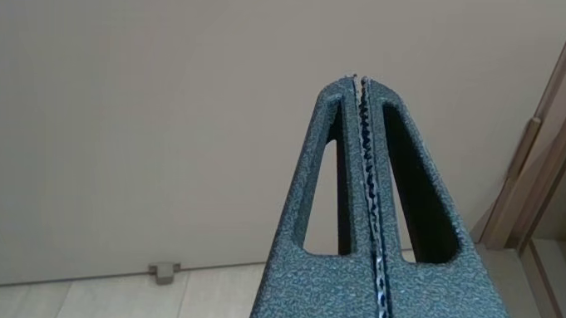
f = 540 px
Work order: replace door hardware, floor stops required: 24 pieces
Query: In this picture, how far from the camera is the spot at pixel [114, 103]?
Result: Its depth is about 69.4 centimeters.
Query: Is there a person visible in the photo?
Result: No, there is no person in view.
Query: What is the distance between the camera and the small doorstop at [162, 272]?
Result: Its depth is about 91.1 centimeters.
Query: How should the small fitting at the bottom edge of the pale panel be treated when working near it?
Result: Avoid bumping or pulling it
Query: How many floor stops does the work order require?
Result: 24 pieces
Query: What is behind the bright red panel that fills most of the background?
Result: The panel in the background is a pale grey or beige, not bright red, and what is behind it can't be seen.
